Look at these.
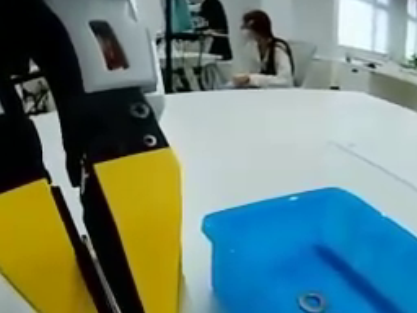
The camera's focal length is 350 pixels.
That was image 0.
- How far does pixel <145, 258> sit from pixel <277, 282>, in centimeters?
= 17.4
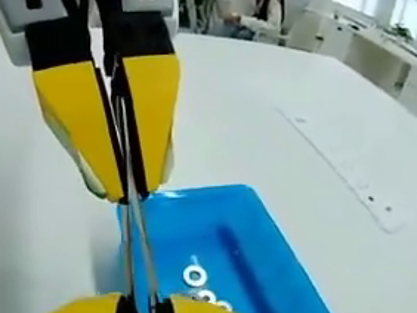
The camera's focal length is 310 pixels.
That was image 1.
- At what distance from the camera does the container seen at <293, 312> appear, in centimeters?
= 21.7
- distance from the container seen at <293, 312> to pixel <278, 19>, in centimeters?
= 230.6
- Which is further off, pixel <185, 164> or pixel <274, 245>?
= pixel <185, 164>
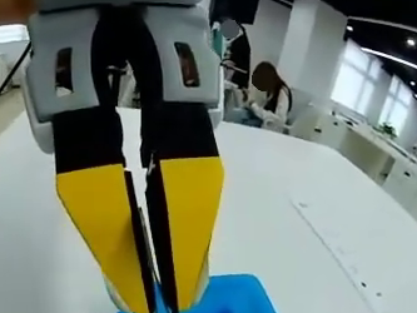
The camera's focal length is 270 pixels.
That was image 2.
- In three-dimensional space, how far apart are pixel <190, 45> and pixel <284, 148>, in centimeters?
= 77.1
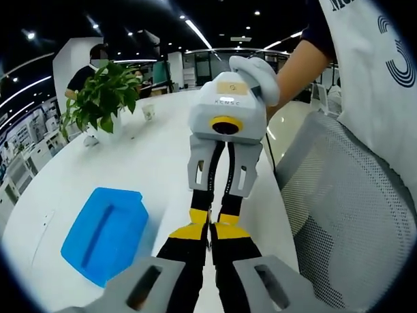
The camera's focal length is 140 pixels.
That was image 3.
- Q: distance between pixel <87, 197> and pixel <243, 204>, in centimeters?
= 38.4
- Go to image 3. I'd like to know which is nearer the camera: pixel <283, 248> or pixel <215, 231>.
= pixel <215, 231>
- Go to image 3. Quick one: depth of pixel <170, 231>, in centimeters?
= 20.6
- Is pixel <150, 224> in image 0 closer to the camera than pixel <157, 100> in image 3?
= yes
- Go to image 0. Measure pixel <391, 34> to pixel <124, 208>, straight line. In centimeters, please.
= 638.5
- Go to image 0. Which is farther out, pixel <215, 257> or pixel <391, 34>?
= pixel <391, 34>
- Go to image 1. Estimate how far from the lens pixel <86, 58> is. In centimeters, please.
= 9.5
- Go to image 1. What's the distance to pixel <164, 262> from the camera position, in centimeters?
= 25.2
